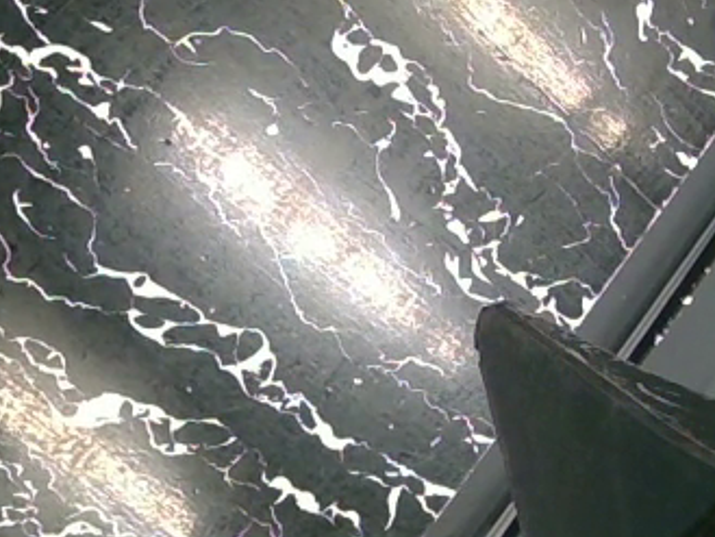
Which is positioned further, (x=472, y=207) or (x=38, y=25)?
(x=472, y=207)

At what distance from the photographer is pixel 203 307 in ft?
1.337

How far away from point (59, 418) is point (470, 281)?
0.218 m

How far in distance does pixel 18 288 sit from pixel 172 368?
3.24 inches

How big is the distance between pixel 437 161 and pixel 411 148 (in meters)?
0.016

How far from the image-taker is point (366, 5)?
0.424 metres

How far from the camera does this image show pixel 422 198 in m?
0.442

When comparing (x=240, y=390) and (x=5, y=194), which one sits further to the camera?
(x=240, y=390)

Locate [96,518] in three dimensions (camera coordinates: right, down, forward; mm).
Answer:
(-124, 119, 398)

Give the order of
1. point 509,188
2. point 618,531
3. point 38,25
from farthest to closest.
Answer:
point 509,188 → point 38,25 → point 618,531

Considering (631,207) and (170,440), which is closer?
(170,440)

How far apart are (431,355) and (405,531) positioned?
92 millimetres

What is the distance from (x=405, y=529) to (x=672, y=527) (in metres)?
0.377

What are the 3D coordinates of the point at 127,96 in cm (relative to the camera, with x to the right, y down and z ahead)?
(-10.9, -8.1, 38.7)

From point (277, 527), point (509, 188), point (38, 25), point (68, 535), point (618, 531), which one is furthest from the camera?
point (509, 188)

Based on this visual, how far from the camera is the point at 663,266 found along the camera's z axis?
19.58 inches

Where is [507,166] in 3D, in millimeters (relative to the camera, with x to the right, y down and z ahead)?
(78, -54, 457)

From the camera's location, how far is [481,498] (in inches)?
18.61

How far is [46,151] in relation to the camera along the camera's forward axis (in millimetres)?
376

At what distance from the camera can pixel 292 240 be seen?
42.0cm

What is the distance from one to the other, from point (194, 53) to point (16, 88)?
85 mm

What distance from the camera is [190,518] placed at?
1.358 feet

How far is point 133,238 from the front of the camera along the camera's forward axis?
0.393 meters
